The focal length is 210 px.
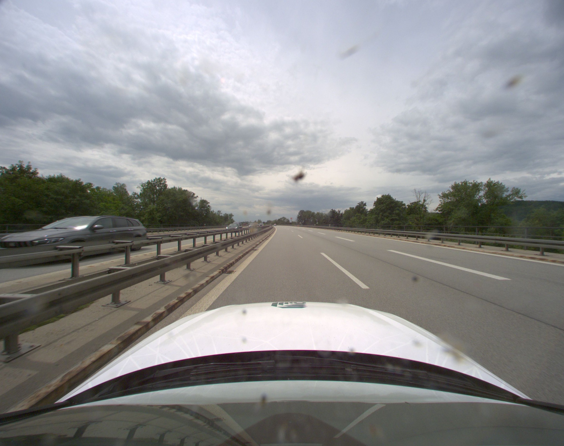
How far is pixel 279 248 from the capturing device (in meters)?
12.5

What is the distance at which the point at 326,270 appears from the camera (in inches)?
259

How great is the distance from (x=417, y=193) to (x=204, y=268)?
49.4 m

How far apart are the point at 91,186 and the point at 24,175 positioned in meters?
6.35

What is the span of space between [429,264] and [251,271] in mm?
6097

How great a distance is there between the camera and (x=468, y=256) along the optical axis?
27.8ft

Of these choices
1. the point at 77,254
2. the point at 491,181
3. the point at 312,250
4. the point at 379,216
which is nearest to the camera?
the point at 77,254

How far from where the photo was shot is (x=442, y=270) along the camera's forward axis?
20.9ft

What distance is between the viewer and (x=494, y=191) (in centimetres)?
5439

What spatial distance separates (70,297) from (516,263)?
1117 cm

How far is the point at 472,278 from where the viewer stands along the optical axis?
5328 millimetres

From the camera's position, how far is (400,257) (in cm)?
881

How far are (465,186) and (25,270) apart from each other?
77.4 metres

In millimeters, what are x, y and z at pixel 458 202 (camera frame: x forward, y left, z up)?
(59821, -48967, 5486)

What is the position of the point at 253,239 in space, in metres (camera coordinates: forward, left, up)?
(18.00, 2.76, -1.48)

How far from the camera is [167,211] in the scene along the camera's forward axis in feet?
191

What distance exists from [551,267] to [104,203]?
48.2 m

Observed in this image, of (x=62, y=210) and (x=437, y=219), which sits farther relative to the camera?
(x=437, y=219)

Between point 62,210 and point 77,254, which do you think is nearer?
point 77,254

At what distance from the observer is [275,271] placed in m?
6.71

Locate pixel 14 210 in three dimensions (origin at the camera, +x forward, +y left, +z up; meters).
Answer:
(23.81, 30.62, 1.28)

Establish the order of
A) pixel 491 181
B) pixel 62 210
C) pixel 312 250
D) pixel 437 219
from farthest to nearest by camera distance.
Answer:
1. pixel 437 219
2. pixel 491 181
3. pixel 62 210
4. pixel 312 250

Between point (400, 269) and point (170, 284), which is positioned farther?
point (400, 269)
